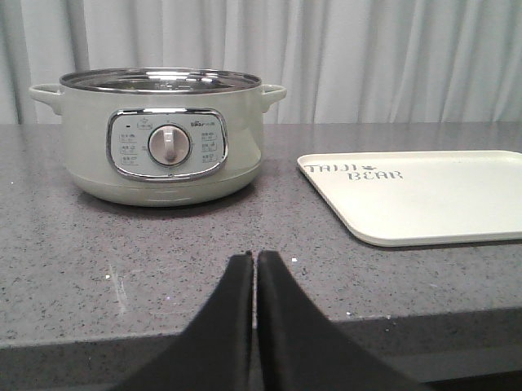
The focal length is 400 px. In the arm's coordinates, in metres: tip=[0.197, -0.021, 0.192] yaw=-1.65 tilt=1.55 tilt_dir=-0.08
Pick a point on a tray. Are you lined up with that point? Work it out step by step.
Tray: at (434, 197)
Going straight down, the gripper lands: below the picture
Offset right in the picture ≈ 0.234 m
Offset up in the picture ≈ 0.345 m
Picture right, in the arm's axes = (cos(yaw), sin(yaw)) = (cos(-1.65), sin(-1.65)) = (-0.079, -0.997)
Picture up, in the arm's axes = (-sin(yaw), cos(yaw)) = (0.997, -0.079)
Move = offset right × picture right + offset up × picture up = 0.234 × (-0.079, -0.997) + 0.345 × (0.997, -0.079) = (0.325, -0.261) m
New position = tip + move = (0.197, -0.021) + (0.325, -0.261) = (0.522, -0.282) m
Distance to move = √(0.325² + (-0.261)²) = 0.417 m
Lined up (within 0.02 m)? 0.417 ≥ 0.02, so no
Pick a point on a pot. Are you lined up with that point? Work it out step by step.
Pot: at (157, 136)
Going straight down, the gripper lands: below the picture
Offset right in the picture ≈ -0.085 m
Offset up in the picture ≈ 0.277 m
Picture right, in the arm's axes = (cos(yaw), sin(yaw)) = (cos(-1.65), sin(-1.65)) = (-0.079, -0.997)
Picture up, in the arm's axes = (-sin(yaw), cos(yaw)) = (0.997, -0.079)
Move = offset right × picture right + offset up × picture up = -0.085 × (-0.079, -0.997) + 0.277 × (0.997, -0.079) = (0.283, 0.063) m
New position = tip + move = (0.197, -0.021) + (0.283, 0.063) = (0.480, 0.042) m
Distance to move = √(0.283² + 0.063²) = 0.290 m
Lined up (within 0.02 m)? 0.290 ≥ 0.02, so no
